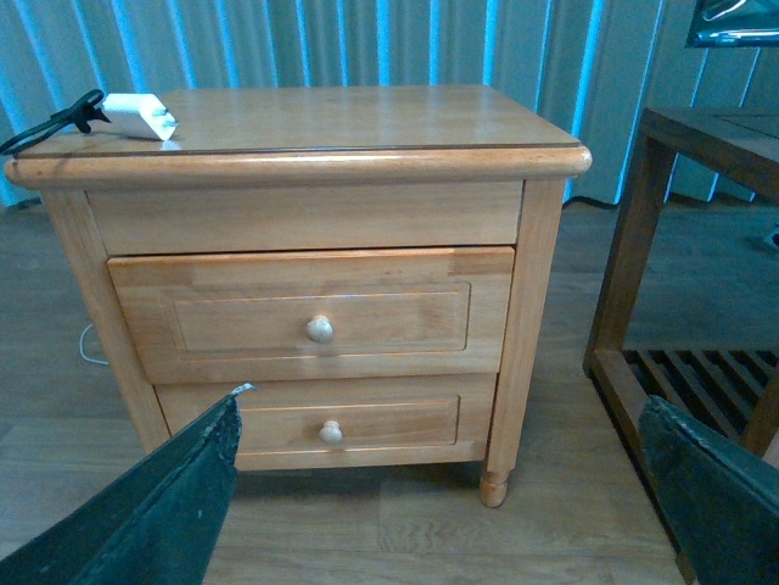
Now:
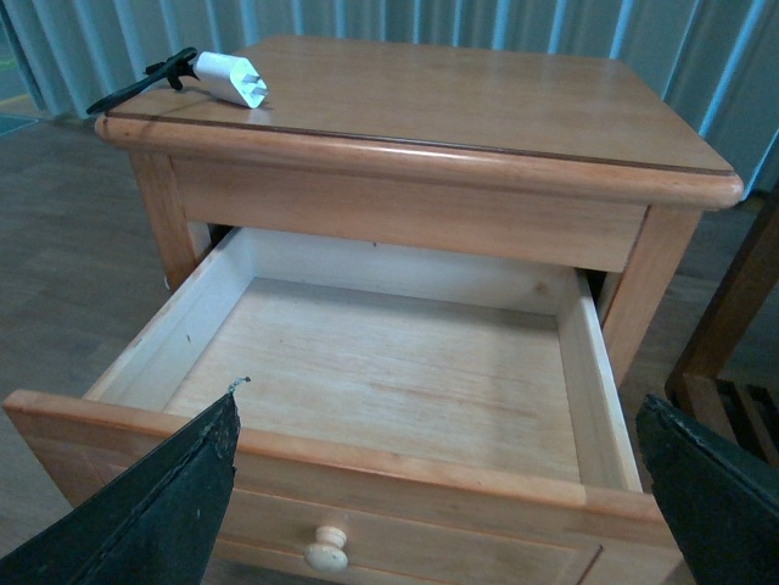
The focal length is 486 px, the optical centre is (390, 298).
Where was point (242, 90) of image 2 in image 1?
[153, 124]
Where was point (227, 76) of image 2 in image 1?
[136, 111]
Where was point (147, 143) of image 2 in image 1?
[62, 179]
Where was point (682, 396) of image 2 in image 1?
[597, 370]
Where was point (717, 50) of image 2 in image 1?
[569, 81]
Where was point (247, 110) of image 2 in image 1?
[159, 142]
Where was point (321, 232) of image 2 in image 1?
[244, 246]
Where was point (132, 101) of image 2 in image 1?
[41, 145]
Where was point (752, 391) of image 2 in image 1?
[653, 356]
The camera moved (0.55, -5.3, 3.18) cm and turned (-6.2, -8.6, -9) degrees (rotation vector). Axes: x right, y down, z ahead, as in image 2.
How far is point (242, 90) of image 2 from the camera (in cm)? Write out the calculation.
Same point in image 1: (153, 124)
Lens distortion: small
With the camera's turn undone = (153, 124) rotated by (6.2, 8.6, 9) degrees = (262, 44)
Parallax in y = 44 − 90 = -46 px
Pixels from centre = 44 − 298 = -254 px
Depth = (focal length × move down − pixels from centre × move ahead) ÷ parallax = (486 × (-5.3) − (-254) × 3.18) ÷ (-46) = (-2575.8 − (-807.72)) ÷ (-46) = -1768.08 ÷ (-46) = 38.4 cm
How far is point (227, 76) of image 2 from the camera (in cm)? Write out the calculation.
Same point in image 1: (136, 111)
Lens distortion: small
With the camera's turn undone = (136, 111) rotated by (6.2, 8.6, 9) degrees = (247, 29)
Parallax in y = 29 − 76 = -47 px
Pixels from centre = 29 − 298 = -269 px
Depth = (focal length × move down − pixels from centre × move ahead) ÷ parallax = (486 × (-5.3) − (-269) × 3.18) ÷ (-47) = (-2575.8 − (-855.42)) ÷ (-47) = -1720.38 ÷ (-47) = 36.6 cm
